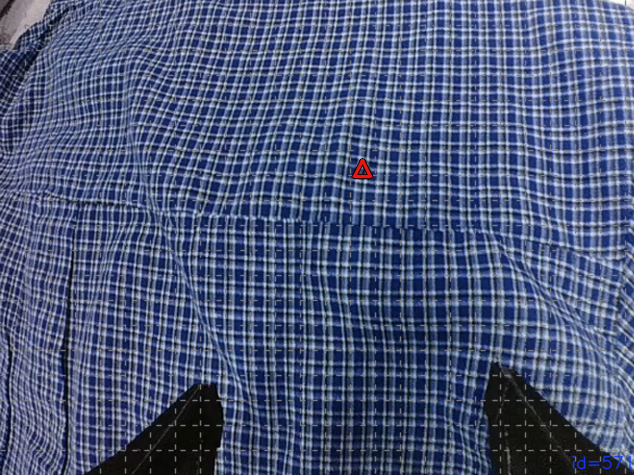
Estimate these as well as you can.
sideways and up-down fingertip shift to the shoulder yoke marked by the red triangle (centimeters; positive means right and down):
1, -4
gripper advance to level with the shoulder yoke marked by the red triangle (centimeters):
7
